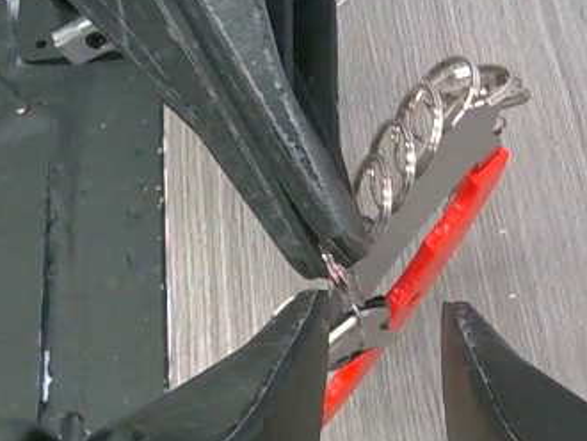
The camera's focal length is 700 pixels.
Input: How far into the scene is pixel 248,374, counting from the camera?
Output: 101 millimeters.
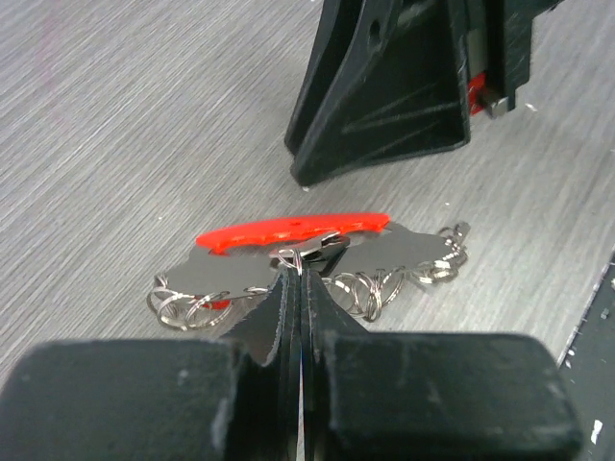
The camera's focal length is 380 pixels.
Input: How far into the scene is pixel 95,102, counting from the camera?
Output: 269 millimeters.
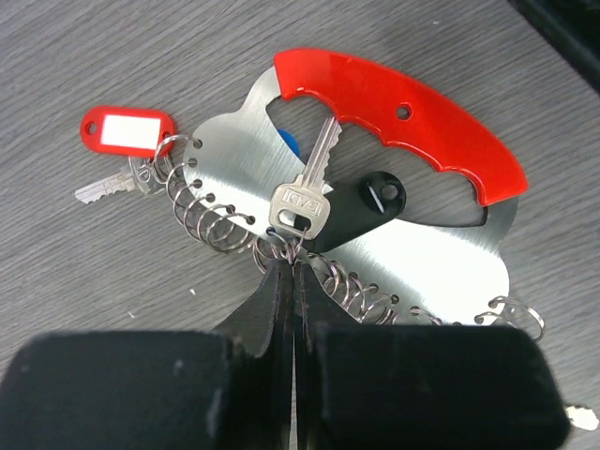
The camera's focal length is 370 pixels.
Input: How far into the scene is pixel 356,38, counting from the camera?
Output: 156 millimeters.
